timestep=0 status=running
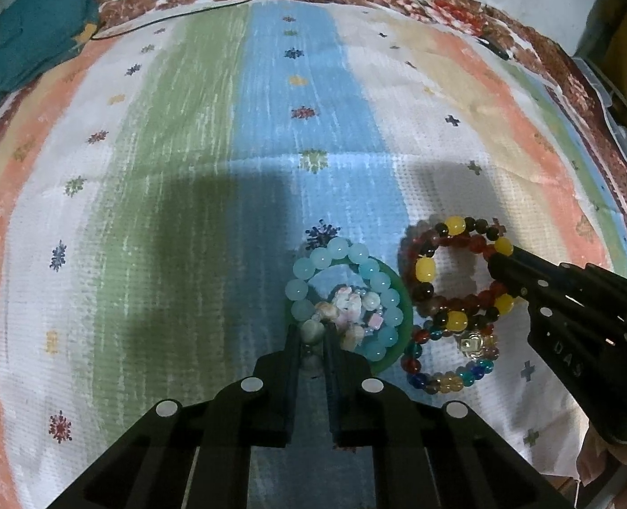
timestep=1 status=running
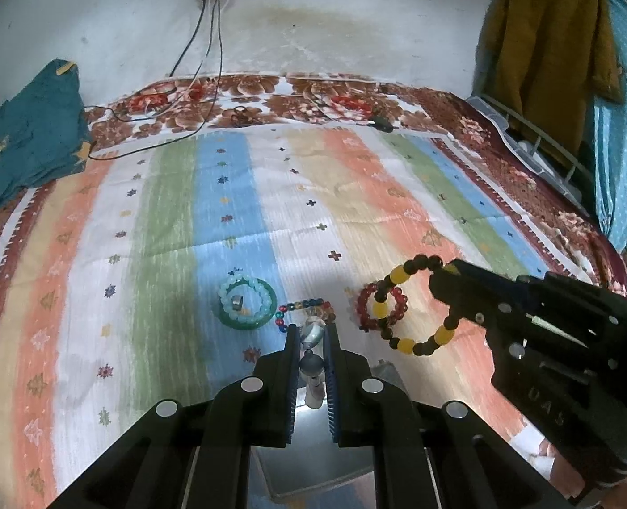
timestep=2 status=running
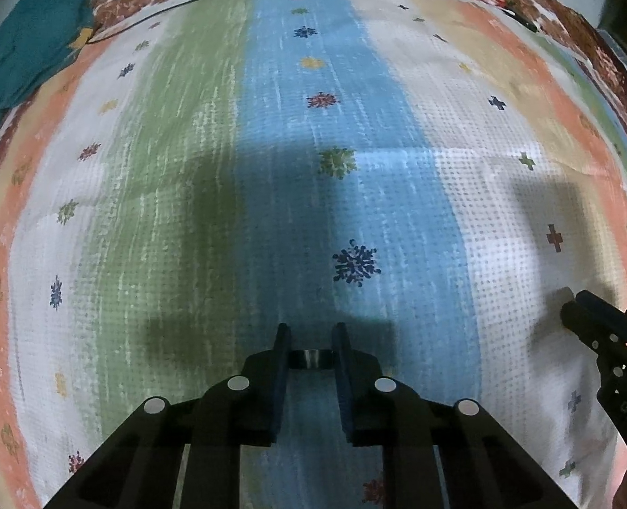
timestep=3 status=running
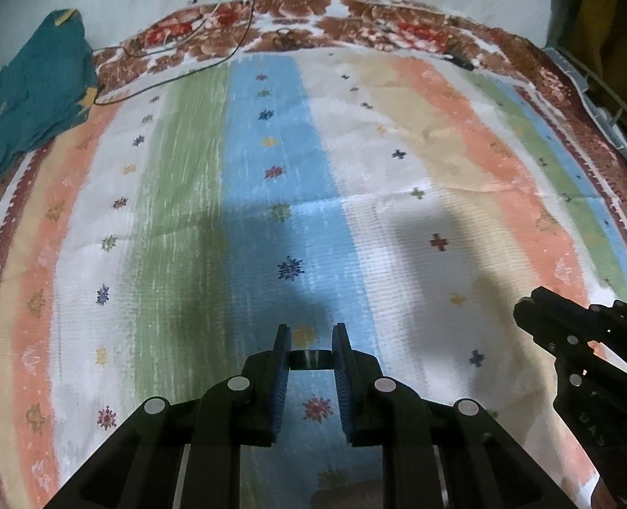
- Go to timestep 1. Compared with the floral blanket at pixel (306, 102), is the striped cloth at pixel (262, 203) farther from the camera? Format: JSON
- {"answer": false}
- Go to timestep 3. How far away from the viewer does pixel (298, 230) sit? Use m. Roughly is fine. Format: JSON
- {"answer_m": 0.25}
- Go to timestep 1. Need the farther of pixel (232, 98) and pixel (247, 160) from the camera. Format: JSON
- {"answer": "pixel (232, 98)"}
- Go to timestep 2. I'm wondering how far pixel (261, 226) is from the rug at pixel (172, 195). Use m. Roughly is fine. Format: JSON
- {"answer_m": 0.06}
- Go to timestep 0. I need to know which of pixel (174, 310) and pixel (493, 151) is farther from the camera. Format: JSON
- {"answer": "pixel (493, 151)"}
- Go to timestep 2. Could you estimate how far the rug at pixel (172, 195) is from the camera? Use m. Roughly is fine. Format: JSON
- {"answer_m": 0.14}
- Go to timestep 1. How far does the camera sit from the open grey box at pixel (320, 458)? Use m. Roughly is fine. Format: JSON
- {"answer_m": 0.21}
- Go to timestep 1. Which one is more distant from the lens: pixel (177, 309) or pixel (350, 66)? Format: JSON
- {"answer": "pixel (350, 66)"}
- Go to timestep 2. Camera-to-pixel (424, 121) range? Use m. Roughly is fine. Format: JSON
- {"answer_m": 0.16}
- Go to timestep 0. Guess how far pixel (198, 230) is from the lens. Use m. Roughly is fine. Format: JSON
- {"answer_m": 0.15}
